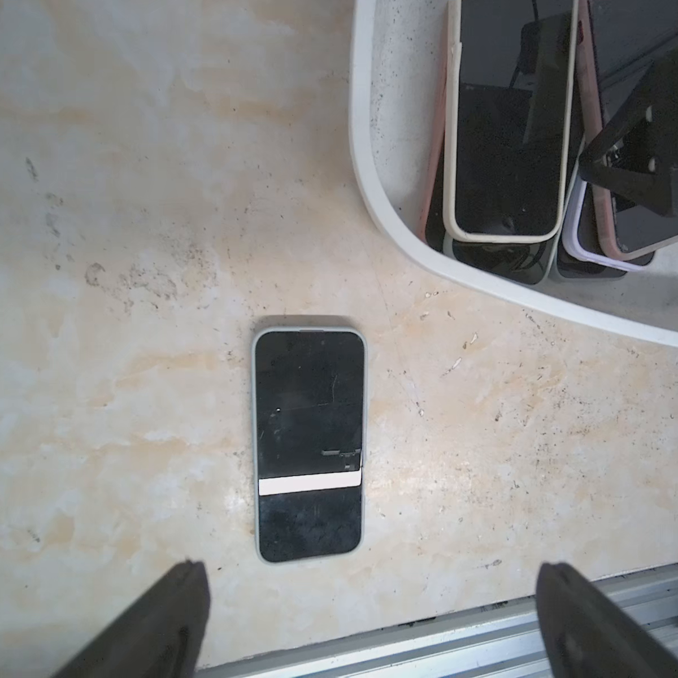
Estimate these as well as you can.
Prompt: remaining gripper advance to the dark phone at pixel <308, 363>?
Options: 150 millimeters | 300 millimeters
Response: 150 millimeters

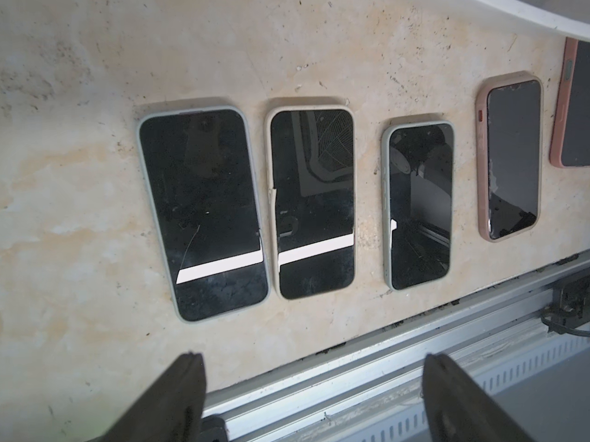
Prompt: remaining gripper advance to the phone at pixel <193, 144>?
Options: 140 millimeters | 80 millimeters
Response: 140 millimeters

